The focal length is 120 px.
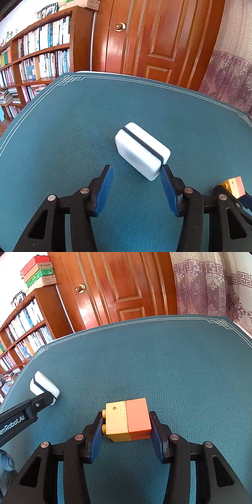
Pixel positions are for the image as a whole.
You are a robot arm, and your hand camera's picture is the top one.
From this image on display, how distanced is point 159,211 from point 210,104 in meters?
0.344

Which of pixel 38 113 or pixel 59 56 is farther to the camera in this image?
pixel 59 56

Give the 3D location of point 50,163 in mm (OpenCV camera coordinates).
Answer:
(-110, 51, 142)

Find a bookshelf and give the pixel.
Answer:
(29,56)

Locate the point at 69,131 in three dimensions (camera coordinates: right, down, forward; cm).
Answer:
(-9.7, 0.7, 18.6)

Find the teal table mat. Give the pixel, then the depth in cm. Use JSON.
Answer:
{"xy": [59, 136], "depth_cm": 17.8}

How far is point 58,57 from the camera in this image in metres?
0.669

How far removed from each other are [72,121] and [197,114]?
0.277 meters

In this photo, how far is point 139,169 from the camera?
0.137 m

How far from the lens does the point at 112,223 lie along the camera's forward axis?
0.098m

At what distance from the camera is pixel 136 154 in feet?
0.390

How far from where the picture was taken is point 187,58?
25.86 inches

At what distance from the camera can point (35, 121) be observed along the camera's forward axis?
19.7cm

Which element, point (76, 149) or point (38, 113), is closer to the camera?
point (76, 149)

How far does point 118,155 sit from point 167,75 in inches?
31.44

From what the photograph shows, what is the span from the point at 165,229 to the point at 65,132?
0.666ft

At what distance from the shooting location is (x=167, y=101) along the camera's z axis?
274 millimetres

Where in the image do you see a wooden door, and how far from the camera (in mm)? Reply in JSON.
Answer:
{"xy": [156, 38], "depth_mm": 622}

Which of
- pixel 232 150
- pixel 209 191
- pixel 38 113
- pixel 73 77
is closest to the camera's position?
pixel 209 191

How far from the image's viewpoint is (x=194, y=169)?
0.491 feet
